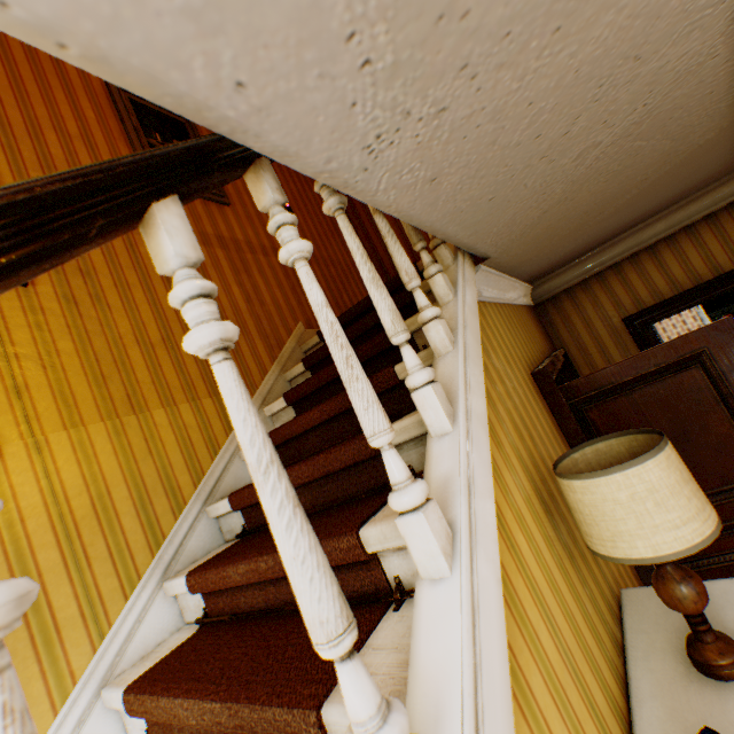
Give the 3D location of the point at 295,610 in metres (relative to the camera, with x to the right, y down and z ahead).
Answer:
(-0.26, 0.88, 1.33)

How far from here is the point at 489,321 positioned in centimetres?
225

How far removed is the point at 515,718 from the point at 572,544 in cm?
100

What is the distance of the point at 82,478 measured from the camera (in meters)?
1.76

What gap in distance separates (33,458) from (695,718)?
2664 millimetres

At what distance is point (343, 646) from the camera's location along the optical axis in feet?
1.74

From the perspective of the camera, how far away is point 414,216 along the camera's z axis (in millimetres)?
1307

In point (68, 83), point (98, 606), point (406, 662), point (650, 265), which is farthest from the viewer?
point (650, 265)

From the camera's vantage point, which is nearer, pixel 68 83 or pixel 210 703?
pixel 210 703

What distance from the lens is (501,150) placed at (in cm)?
115

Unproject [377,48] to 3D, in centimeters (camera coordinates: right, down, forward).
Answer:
(2, -56, 64)

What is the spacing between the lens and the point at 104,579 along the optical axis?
1.66 metres

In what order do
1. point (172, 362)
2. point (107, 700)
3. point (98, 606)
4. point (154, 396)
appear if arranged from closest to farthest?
point (107, 700)
point (98, 606)
point (154, 396)
point (172, 362)

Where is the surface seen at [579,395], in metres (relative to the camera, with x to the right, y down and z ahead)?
(1.49, 0.20, 2.57)

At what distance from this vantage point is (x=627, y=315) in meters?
3.83

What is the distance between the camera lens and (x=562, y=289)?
407 centimetres

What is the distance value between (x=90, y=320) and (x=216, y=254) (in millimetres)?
1252

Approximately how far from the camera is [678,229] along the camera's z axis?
3578 mm

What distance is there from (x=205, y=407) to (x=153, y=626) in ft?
3.86

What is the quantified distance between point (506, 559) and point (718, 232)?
4139 mm

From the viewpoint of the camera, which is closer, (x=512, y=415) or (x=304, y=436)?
(x=512, y=415)

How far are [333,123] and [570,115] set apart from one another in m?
0.84

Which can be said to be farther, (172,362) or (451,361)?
(172,362)
